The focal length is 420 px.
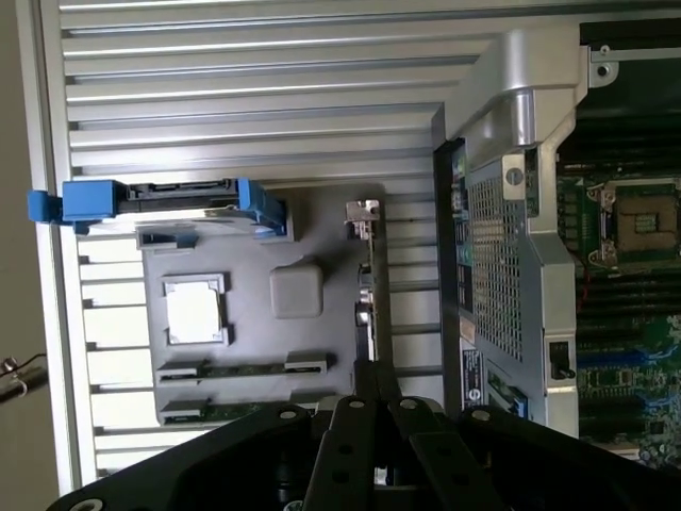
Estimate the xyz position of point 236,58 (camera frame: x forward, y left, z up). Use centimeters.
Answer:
(36.9, 9.2, 17.9)

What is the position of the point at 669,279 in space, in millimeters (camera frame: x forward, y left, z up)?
(359, -286, -17)

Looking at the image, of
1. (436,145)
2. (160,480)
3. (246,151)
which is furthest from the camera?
(246,151)

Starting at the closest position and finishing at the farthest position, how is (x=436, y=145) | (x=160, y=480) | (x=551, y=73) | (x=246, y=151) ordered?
(x=160, y=480)
(x=551, y=73)
(x=436, y=145)
(x=246, y=151)

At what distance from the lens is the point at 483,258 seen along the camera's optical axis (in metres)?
0.293

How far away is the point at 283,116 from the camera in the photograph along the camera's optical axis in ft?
1.218

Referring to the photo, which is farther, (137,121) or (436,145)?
(137,121)

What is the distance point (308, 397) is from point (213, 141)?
243mm

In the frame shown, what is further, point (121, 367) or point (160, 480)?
point (121, 367)

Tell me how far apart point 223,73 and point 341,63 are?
0.104 m

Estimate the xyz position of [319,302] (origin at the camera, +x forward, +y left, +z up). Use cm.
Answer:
(23.3, 1.1, -2.4)

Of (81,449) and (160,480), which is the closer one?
(160,480)

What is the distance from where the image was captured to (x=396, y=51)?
36.8 cm

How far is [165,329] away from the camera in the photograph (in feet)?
1.214

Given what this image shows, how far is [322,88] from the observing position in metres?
0.370

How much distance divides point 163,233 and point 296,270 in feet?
0.534

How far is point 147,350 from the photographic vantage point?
379 millimetres

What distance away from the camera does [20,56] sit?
0.392m

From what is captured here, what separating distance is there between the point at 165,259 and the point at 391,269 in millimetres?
201

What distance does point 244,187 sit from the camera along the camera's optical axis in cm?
20.9

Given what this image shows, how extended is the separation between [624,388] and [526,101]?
0.961 ft

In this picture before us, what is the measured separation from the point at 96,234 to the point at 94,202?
0.188m

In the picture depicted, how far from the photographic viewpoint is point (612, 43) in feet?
0.668
